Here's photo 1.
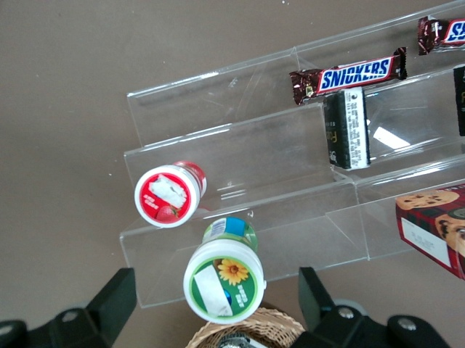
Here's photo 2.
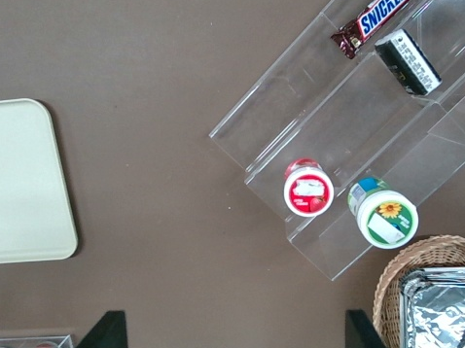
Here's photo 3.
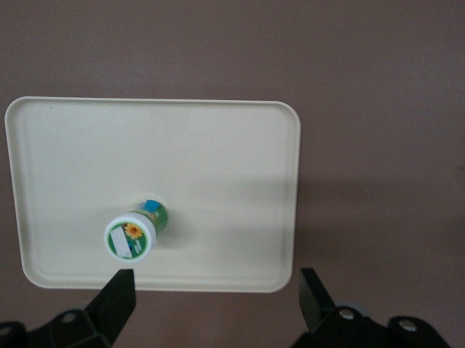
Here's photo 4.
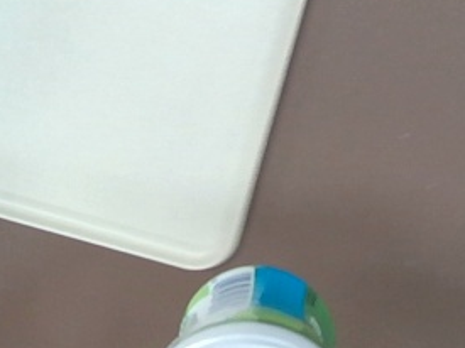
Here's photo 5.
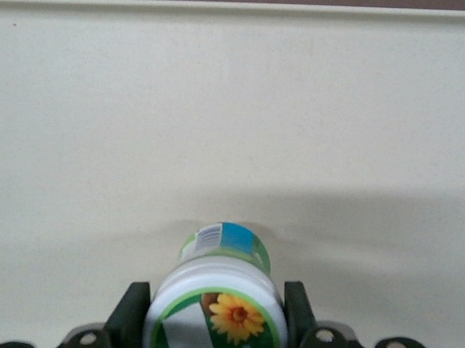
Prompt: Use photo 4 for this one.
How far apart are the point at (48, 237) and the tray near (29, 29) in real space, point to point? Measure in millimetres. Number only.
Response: 165

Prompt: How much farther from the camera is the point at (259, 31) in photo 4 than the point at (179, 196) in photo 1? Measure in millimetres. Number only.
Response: 244

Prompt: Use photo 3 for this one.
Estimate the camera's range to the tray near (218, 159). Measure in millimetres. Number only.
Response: 377

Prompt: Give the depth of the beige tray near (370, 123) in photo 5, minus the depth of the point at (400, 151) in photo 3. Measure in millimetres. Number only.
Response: -144

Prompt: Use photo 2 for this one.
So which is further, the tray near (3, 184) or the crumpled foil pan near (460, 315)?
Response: tray

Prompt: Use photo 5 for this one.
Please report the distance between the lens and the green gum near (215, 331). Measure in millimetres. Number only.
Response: 140

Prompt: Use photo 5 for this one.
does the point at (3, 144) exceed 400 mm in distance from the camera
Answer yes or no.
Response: no

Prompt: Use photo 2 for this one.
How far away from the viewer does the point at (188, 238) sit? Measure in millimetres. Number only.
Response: 626

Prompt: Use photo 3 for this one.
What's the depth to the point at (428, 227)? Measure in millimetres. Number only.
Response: 398

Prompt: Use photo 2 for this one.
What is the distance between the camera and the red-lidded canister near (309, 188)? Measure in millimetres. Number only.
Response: 410

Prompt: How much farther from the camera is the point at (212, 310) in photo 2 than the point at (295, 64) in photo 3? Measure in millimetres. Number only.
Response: 292

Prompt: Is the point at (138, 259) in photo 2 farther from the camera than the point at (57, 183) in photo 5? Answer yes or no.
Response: yes

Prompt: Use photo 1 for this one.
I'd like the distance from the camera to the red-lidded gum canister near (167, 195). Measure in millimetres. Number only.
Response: 243

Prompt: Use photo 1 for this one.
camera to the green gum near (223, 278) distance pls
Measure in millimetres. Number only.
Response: 184

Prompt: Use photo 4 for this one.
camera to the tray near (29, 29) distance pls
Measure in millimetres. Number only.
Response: 503

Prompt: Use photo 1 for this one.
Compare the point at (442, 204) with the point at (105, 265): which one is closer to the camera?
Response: point at (442, 204)

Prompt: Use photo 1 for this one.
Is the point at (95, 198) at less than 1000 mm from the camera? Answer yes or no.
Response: yes

